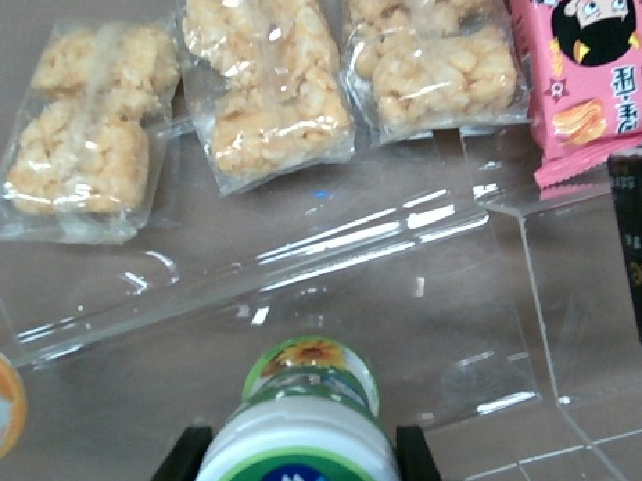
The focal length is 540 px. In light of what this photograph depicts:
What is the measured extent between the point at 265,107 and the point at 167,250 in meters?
0.101

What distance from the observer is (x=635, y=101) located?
21.3cm

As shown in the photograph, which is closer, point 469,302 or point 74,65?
point 74,65

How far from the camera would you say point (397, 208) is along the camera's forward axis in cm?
28.3

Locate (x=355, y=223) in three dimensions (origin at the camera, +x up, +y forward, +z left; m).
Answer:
(0.009, 0.285, -0.019)

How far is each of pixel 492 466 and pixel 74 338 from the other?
244 mm

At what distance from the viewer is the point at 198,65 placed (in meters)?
0.259

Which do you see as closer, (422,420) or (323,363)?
(323,363)

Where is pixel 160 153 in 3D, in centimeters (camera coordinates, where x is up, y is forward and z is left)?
(4.0, 25.0, 7.4)

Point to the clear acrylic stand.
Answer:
[309,277]

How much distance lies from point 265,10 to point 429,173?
113 millimetres

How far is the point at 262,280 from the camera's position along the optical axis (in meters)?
0.289

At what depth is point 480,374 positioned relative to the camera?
11.34 inches

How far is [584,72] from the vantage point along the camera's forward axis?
21.2cm

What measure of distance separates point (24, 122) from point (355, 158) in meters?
0.156

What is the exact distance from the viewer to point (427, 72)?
0.224 metres

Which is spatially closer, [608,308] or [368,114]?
[368,114]

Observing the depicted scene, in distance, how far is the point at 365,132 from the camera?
10.12 inches
